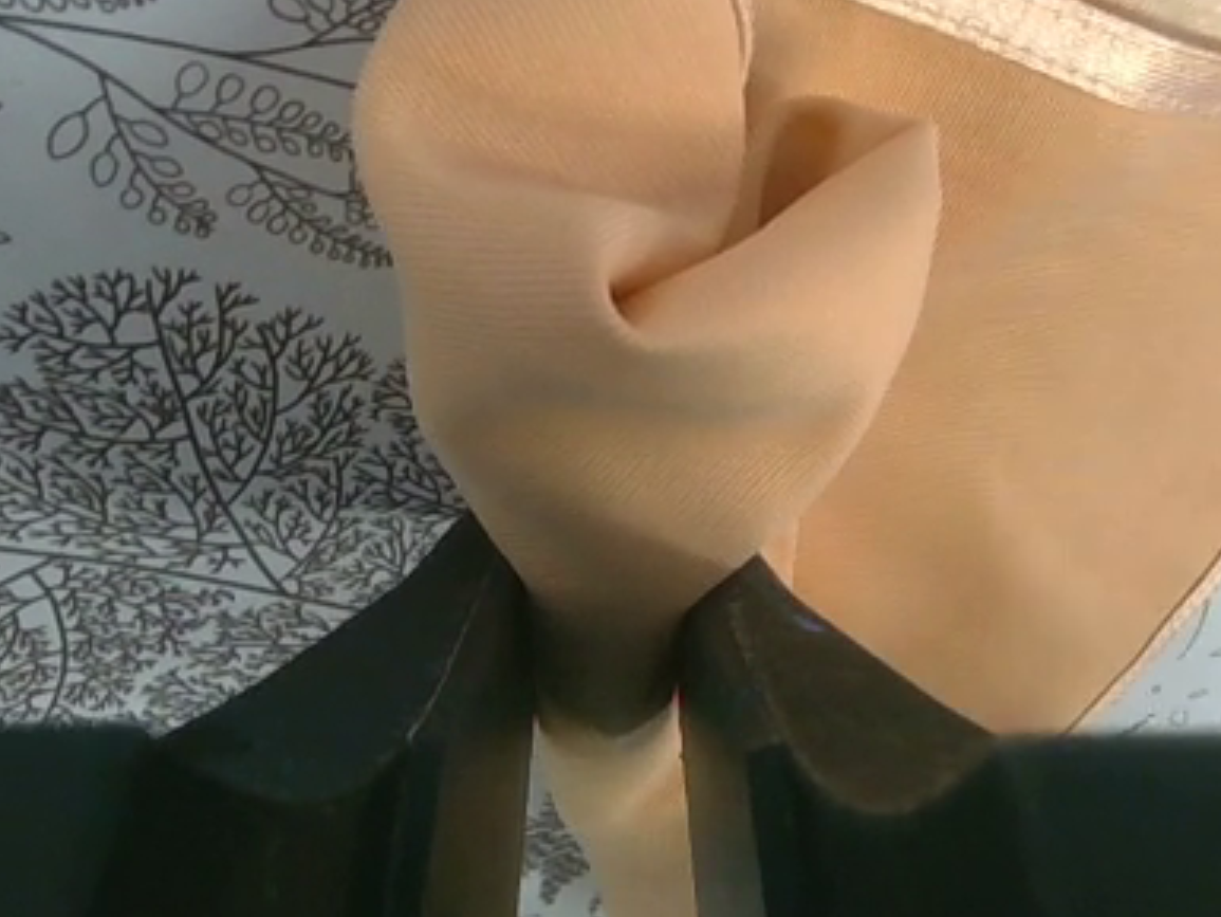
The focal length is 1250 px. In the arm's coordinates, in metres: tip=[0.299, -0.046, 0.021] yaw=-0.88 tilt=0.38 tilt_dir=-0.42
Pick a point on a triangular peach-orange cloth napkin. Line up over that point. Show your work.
Triangular peach-orange cloth napkin: at (918, 191)
Where the gripper would land: (587, 477)
Offset right in the picture: about 0.034 m
Offset up in the picture: about 0.039 m
Picture right, in the arm's axes = (cos(yaw), sin(yaw)) = (cos(-0.88), sin(-0.88)) = (0.637, -0.771)
Picture up, in the arm's axes = (-sin(yaw), cos(yaw)) = (0.771, 0.637)
Move = offset right * picture right + offset up * picture up = 0.034 * (0.637, -0.771) + 0.039 * (0.771, 0.637) = (0.052, -0.001) m
Target = tip + move = (0.299, -0.046) + (0.052, -0.001) = (0.351, -0.047) m
Distance to move = sqrt(0.052^2 + (-0.001)^2) = 0.052 m
Lined up to begin with (within 0.02 m)? 0.052 >= 0.02, so no
